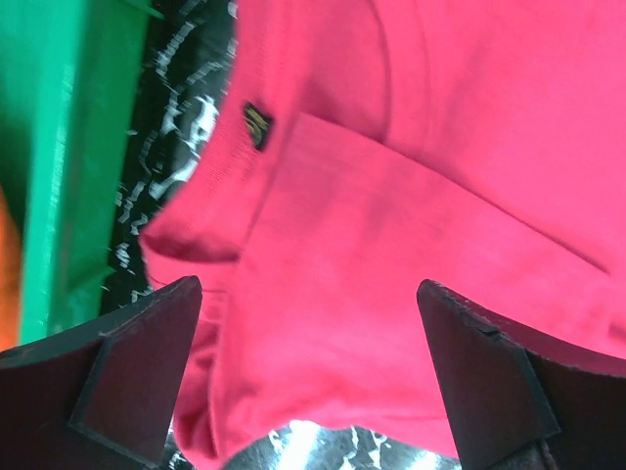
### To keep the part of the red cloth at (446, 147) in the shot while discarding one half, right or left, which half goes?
left

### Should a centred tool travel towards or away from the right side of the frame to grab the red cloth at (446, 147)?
towards

